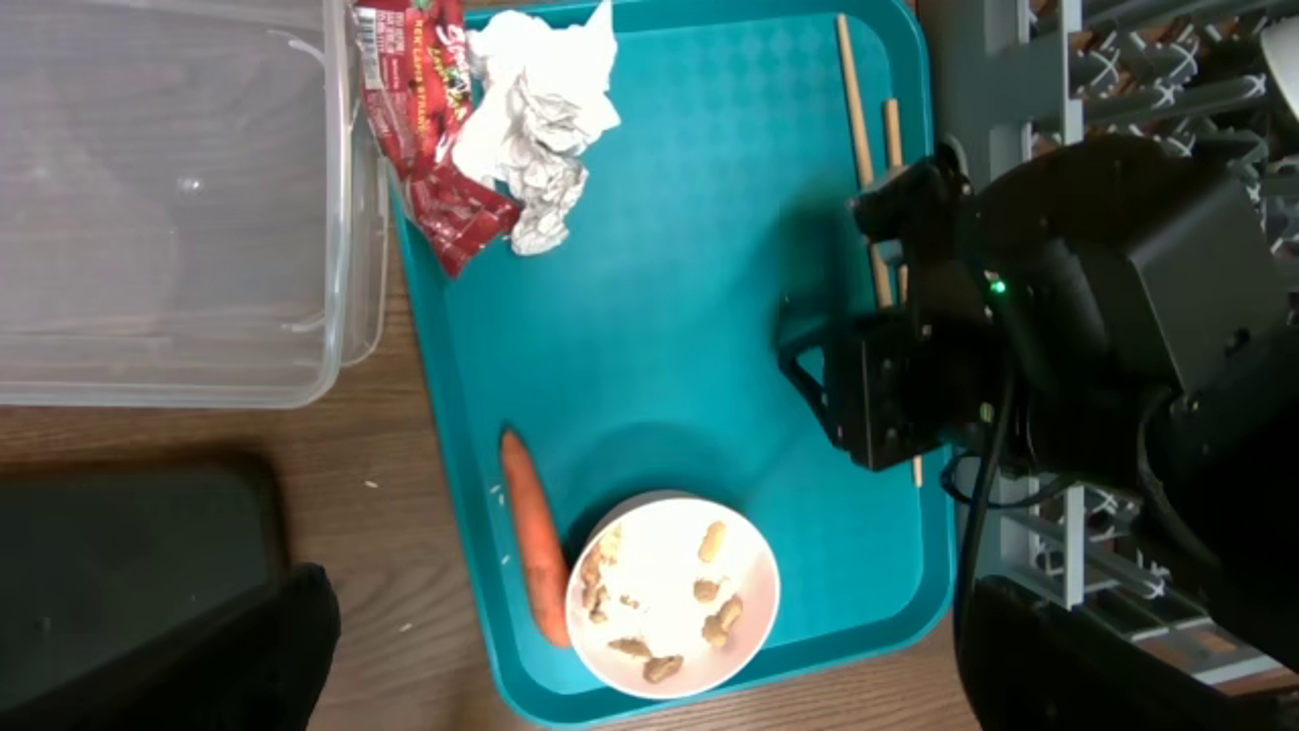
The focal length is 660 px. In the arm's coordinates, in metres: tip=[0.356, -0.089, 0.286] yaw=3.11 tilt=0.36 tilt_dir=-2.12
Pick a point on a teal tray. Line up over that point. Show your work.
Teal tray: at (597, 342)
Spot straight below the gripper: (556, 352)
Error right in the picture ≈ 0.023 m
Error up in the picture ≈ 0.006 m
Picture right, in the arm's axes = (cos(yaw), sin(yaw)) = (cos(3.11), sin(3.11)) = (-1.000, 0.032)
Picture up, in the arm's axes = (-sin(yaw), cos(yaw)) = (-0.032, -1.000)
Move = error right × picture right + error up × picture up = 0.023 × (-1.000, 0.032) + 0.006 × (-0.032, -1.000) = (-0.023, -0.005) m
New position = tip + move = (0.356, -0.089) + (-0.023, -0.005) = (0.333, -0.094) m
Length of the move = √((-0.023)² + (-0.005)²) = 0.024 m
Lined up already (within 0.02 m)? 0.024 ≥ 0.02, so no
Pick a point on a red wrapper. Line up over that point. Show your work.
Red wrapper: at (461, 214)
Spot straight below the gripper: (556, 352)
Error right in the picture ≈ -0.047 m
Error up in the picture ≈ 0.074 m
Picture right, in the arm's axes = (cos(yaw), sin(yaw)) = (cos(3.11), sin(3.11)) = (-1.000, 0.032)
Picture up, in the arm's axes = (-sin(yaw), cos(yaw)) = (-0.032, -1.000)
Move = error right × picture right + error up × picture up = -0.047 × (-1.000, 0.032) + 0.074 × (-0.032, -1.000) = (0.045, -0.076) m
New position = tip + move = (0.356, -0.089) + (0.045, -0.076) = (0.401, -0.165) m
Length of the move = √(0.045² + (-0.076)²) = 0.088 m
Lined up already (within 0.02 m)? 0.088 ≥ 0.02, so no
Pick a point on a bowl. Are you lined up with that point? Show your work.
Bowl: at (664, 518)
Spot straight below the gripper: (556, 352)
Error right in the picture ≈ 0.061 m
Error up in the picture ≈ -0.099 m
Picture right, in the arm's axes = (cos(yaw), sin(yaw)) = (cos(3.11), sin(3.11)) = (-1.000, 0.032)
Picture up, in the arm's axes = (-sin(yaw), cos(yaw)) = (-0.032, -1.000)
Move = error right × picture right + error up × picture up = 0.061 × (-1.000, 0.032) + (-0.099) × (-0.032, -1.000) = (-0.058, 0.101) m
New position = tip + move = (0.356, -0.089) + (-0.058, 0.101) = (0.298, 0.012) m
Length of the move = √((-0.058)² + 0.101²) = 0.116 m
Lined up (within 0.02 m)? 0.116 ≥ 0.02, so no
